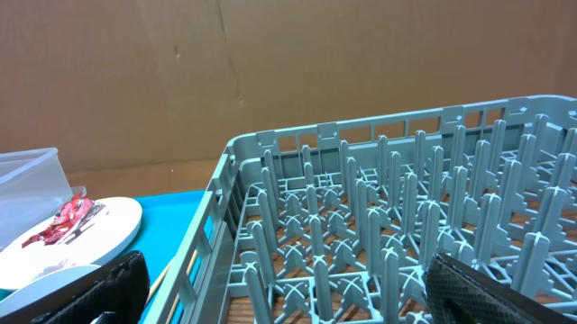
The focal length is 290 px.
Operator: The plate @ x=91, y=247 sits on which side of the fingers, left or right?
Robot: Left.
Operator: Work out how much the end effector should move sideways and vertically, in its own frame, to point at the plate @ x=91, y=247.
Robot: Left: 11.1 inches, down: 8.5 inches.
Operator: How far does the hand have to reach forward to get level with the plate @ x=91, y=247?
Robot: 10.0 inches.
